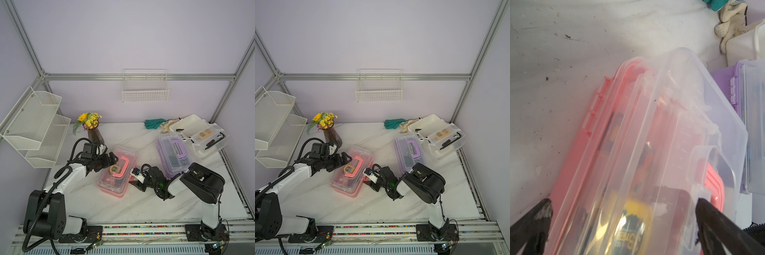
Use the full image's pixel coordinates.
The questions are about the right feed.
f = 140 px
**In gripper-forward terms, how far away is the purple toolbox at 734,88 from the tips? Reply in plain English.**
It's 23.5 centimeters.

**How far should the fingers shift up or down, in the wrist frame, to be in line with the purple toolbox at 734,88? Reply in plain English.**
Approximately 1.9 centimeters up.

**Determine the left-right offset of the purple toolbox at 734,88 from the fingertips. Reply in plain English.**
22.5 centimeters right.

